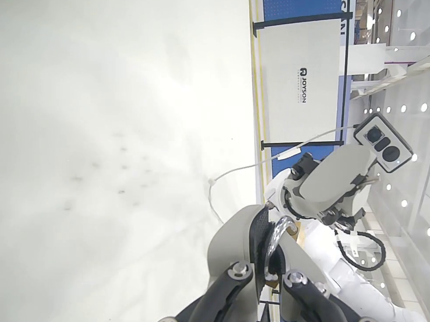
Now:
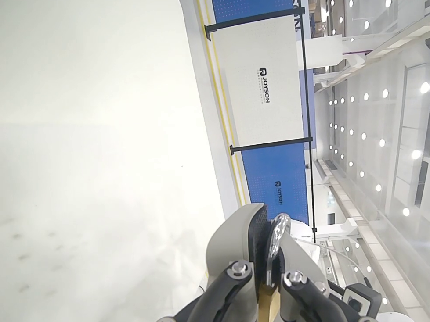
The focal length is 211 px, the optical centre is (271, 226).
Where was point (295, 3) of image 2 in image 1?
[342, 8]
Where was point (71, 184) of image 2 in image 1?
[160, 122]
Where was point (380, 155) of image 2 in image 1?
[410, 170]
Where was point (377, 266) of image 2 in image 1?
[392, 284]
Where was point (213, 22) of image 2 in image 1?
[261, 19]
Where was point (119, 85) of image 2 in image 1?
[200, 54]
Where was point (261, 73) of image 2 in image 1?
[302, 73]
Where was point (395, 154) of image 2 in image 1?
[426, 170]
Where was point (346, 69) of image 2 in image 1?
[386, 78]
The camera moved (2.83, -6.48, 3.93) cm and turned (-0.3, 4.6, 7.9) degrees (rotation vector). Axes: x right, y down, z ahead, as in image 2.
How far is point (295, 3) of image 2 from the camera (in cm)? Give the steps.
Match in image 1: (342, 8)
Lens distortion: too large to triangulate
Depth by eye ≈ 221.2 cm
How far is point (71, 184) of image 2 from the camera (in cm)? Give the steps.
Match in image 1: (160, 122)
Lens distortion: too large to triangulate
Depth by eye ≈ 19.8 cm
